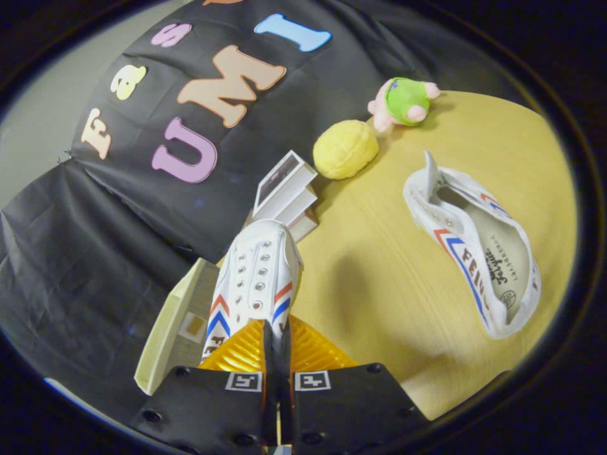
How do the surface at 337,313 and the surface at 122,323 compare, which is closer to the camera? Tell me briefly.
=> It's the surface at 337,313.
The surface at 352,265 or the surface at 430,248: which one is nearer the camera? Tell me briefly.
=> The surface at 430,248 is nearer.
how far behind the surface at 358,291, depth-wise, is the surface at 128,178, in mm? Tell me briefly.
=> Roughly 565 millimetres.
How far apart, point to point, are the surface at 337,313 and the surface at 122,323, in mm? Tell me briefly.
=> About 949 millimetres, straight-line.
In this picture, how far from the camera is the surface at 188,320, in mm? Tell me briefly.
=> Depth: 209 millimetres.
Not the pixel distance, the real one: how far is the surface at 430,248 from the surface at 358,291, in mm? Tell me briefly.
=> They're about 114 millimetres apart.
